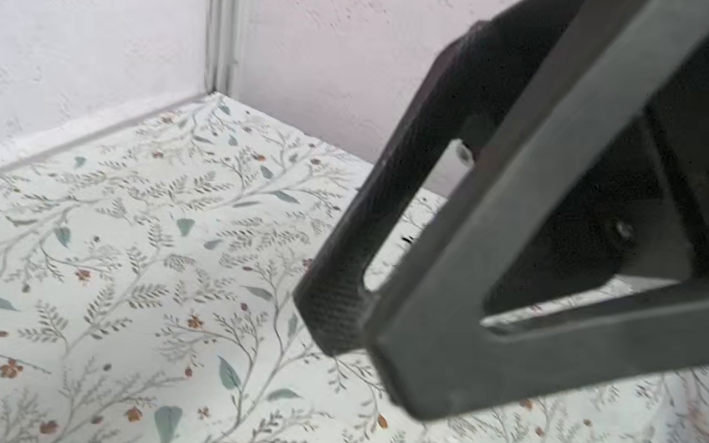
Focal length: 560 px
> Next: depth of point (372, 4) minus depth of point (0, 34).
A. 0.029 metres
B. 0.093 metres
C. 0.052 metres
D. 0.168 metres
D
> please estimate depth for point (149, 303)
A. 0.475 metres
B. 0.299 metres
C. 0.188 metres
A
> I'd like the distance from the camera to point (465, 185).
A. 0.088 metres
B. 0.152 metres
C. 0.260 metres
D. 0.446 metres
A
